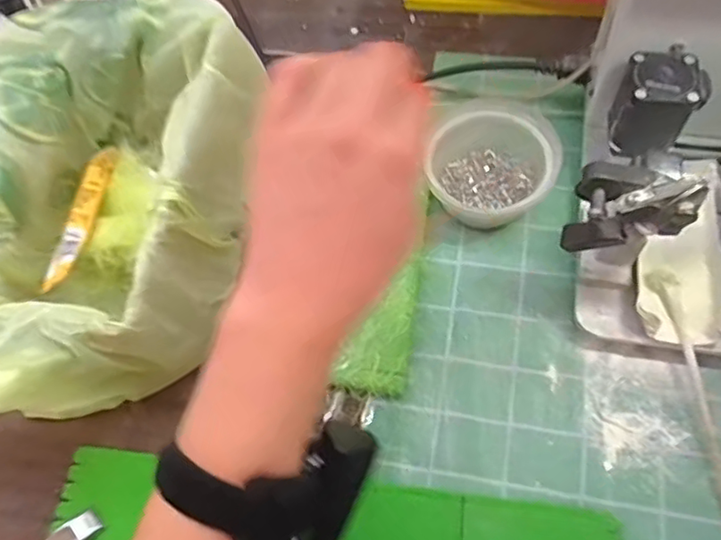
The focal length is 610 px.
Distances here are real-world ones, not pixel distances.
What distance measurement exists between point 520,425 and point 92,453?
28.7 cm

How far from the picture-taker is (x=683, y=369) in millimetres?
410

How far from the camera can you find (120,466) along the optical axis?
1.332 feet

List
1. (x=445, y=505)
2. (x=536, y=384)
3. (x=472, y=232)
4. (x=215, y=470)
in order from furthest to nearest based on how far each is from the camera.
(x=472, y=232)
(x=536, y=384)
(x=445, y=505)
(x=215, y=470)

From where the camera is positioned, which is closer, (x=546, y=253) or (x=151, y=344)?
(x=151, y=344)

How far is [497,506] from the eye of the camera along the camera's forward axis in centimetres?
37.3

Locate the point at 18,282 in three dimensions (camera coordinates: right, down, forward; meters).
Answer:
(-0.230, 0.008, 0.413)

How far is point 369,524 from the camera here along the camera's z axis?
1.239 feet

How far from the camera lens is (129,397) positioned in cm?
42.1

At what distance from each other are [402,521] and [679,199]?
24.4 cm

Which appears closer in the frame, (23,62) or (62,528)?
(62,528)

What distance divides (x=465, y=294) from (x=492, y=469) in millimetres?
123

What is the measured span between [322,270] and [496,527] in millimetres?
206

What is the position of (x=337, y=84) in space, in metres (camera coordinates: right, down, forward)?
(-0.011, -0.088, 0.288)

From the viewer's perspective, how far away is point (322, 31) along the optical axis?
1.926 ft

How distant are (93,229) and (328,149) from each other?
8.96 inches

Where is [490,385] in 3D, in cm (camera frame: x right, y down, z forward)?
(8.9, 7.9, 41.9)

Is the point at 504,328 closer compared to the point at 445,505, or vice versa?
the point at 445,505

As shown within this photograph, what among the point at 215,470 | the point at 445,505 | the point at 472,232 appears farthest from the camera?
the point at 472,232

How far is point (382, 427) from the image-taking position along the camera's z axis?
16.14 inches

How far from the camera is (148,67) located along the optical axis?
1.511 feet

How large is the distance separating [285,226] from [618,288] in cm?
25.0

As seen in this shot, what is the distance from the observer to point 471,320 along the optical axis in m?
0.440
